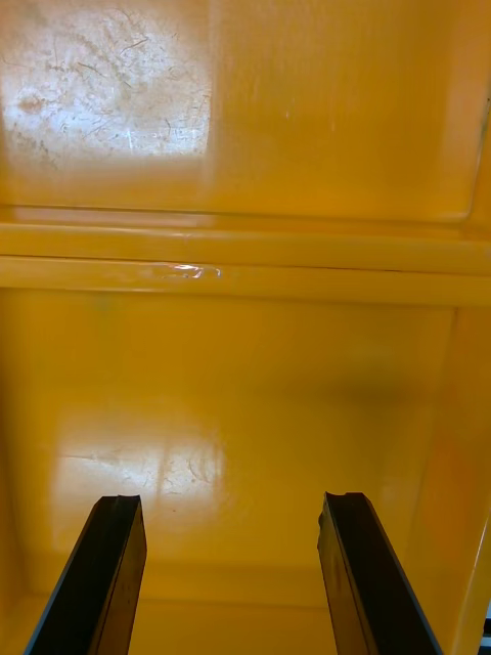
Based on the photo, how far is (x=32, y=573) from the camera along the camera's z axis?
0.321 metres

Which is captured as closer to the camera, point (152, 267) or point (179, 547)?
point (152, 267)

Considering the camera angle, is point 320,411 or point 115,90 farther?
point 320,411

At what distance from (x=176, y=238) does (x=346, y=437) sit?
0.606 feet

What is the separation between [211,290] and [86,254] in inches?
2.33

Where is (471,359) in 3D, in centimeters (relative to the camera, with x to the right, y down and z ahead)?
(14.1, 2.5, 23.8)

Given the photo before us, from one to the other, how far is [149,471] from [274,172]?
220 millimetres

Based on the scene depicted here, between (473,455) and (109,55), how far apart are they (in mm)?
305

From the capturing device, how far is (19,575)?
0.320 metres

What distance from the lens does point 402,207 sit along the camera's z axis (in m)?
0.234

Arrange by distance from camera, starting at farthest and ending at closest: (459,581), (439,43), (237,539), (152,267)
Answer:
(237,539) → (459,581) → (439,43) → (152,267)

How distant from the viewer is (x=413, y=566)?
11.65 inches

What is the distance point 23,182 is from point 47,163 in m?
0.019

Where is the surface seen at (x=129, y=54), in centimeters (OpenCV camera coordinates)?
(-5.8, -14.3, 21.6)

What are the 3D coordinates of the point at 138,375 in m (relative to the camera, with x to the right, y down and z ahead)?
(-0.065, 0.038, 0.268)

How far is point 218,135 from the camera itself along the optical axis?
0.226m

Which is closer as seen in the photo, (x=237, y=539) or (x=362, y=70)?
(x=362, y=70)

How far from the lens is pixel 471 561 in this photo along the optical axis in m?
0.231

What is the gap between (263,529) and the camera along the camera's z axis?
0.991 ft

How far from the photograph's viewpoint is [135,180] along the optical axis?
0.234m

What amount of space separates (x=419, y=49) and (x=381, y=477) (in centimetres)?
26.8

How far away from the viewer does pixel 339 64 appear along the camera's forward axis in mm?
215

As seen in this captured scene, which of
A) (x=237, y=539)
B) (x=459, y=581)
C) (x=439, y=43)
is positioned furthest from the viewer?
(x=237, y=539)
